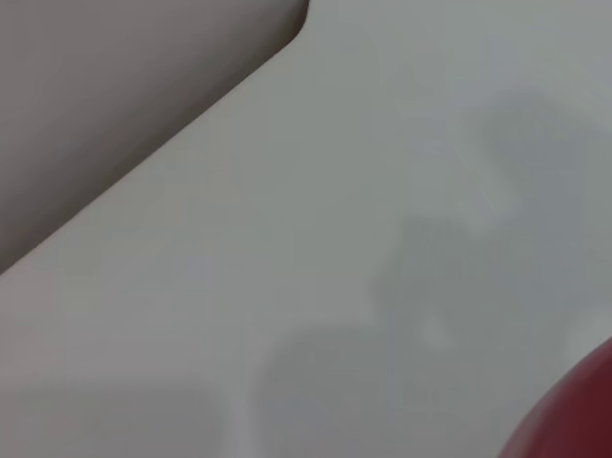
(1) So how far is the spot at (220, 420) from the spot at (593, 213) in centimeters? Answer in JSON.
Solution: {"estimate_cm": 19.6}
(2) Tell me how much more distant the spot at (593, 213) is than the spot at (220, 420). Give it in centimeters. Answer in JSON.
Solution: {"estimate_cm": 6.4}
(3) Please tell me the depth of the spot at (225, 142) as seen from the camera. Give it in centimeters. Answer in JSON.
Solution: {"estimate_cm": 40.2}
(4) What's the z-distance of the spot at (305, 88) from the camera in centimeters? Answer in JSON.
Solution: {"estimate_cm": 42.3}
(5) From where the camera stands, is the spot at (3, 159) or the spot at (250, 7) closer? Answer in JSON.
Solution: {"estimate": "spot at (3, 159)"}
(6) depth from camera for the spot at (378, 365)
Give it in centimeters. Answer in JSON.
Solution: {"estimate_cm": 34.0}
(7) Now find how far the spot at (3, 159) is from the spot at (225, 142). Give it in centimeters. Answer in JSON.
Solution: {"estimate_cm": 10.6}
